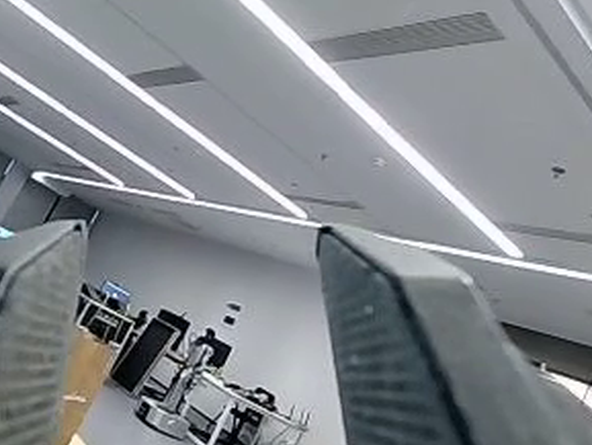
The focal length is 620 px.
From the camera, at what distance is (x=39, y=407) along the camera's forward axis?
76 mm

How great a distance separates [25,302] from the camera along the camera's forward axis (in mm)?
71

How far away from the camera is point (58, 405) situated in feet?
0.27

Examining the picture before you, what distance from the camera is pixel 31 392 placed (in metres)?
0.07

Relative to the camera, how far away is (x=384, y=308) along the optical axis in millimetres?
76

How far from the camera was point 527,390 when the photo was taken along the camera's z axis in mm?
67
